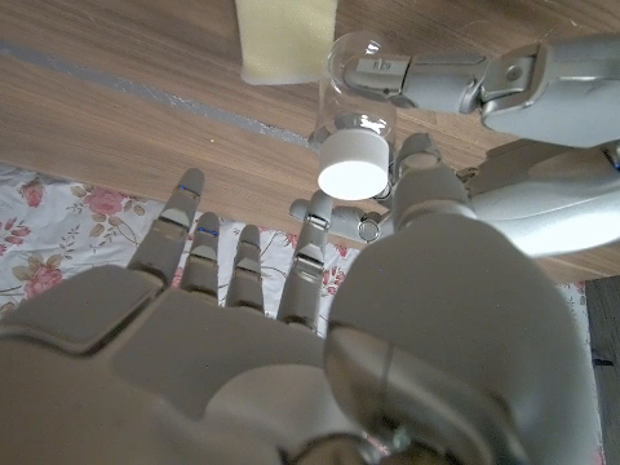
1. What distance is the spot at pixel 79,17 from the camera at?
I'd estimate 8.9 inches.
2. how far away is the spot at pixel 41,136 from the spot at pixel 79,17
roughly 8.7 inches
3. The spot at pixel 41,136 and the spot at pixel 51,211: which is further from the camera?
The farther one is the spot at pixel 51,211.
4. distance from camera to the spot at pixel 138,154?
15.1 inches from the camera.
5. What's the distance from my viewpoint to the spot at pixel 297,171?
The spot at pixel 297,171 sits about 16.0 inches away.
6. Roughly how far is the spot at pixel 138,154 from the spot at pixel 107,56 in the actual scene?
About 5.9 inches.
7. What's the range from the camera to the spot at pixel 153,87?
The spot at pixel 153,87 sits about 11.2 inches away.
